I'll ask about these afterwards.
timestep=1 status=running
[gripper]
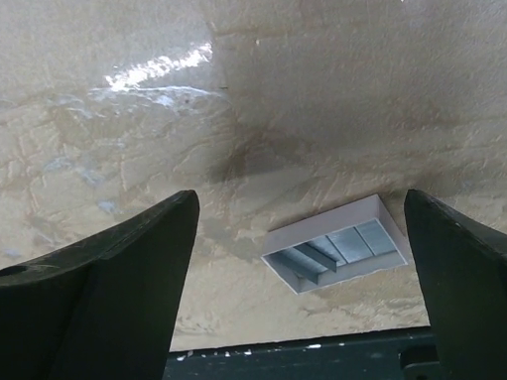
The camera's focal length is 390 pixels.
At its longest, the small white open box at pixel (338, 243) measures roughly 6 cm.
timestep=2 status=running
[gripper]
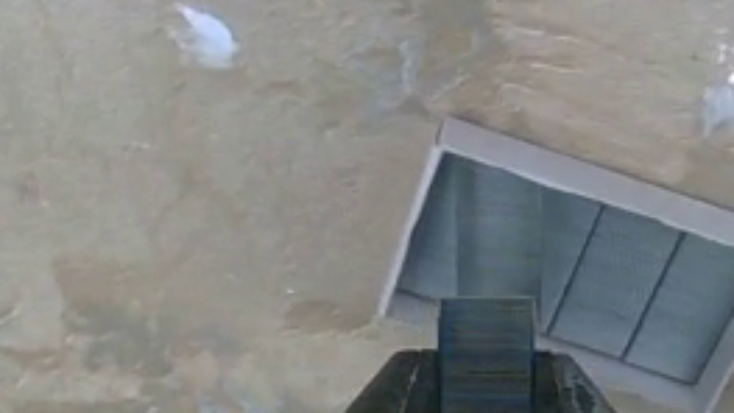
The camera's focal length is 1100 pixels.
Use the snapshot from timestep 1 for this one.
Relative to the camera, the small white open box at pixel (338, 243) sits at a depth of 16 cm.
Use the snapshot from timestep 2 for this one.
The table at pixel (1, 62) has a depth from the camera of 16 cm.
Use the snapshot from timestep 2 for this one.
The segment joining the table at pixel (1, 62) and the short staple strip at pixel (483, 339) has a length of 8 cm.
